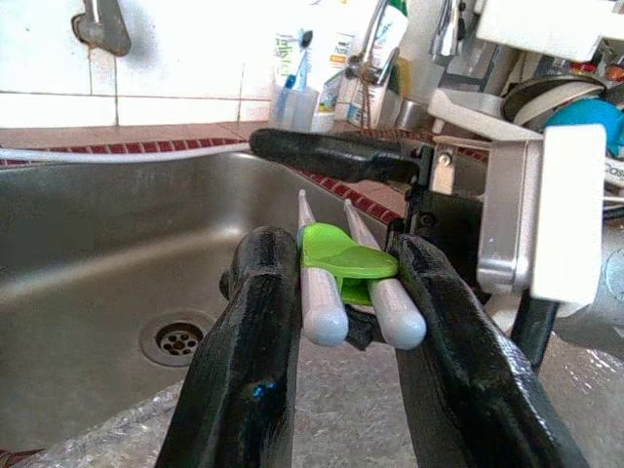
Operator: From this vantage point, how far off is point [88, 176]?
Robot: 423 mm.
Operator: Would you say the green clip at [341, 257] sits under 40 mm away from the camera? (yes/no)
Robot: No.
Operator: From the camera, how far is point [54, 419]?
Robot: 331 mm.
